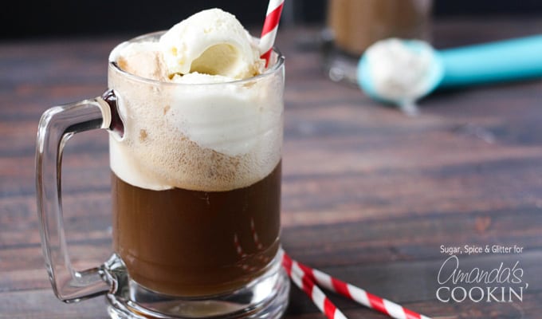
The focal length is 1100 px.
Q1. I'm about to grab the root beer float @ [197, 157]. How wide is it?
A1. The root beer float @ [197, 157] has a width of 7.9 cm.

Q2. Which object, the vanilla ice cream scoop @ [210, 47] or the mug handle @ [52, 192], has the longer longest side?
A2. The bigger of the two, the vanilla ice cream scoop @ [210, 47] or the mug handle @ [52, 192], is the mug handle.

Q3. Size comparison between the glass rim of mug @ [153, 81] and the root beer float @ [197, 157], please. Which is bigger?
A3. By real-world size, the winner out of the glass rim of mug @ [153, 81] and the root beer float @ [197, 157] is the root beer float.

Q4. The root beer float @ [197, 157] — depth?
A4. The range from the camera to the root beer float @ [197, 157] is 50.9 cm.

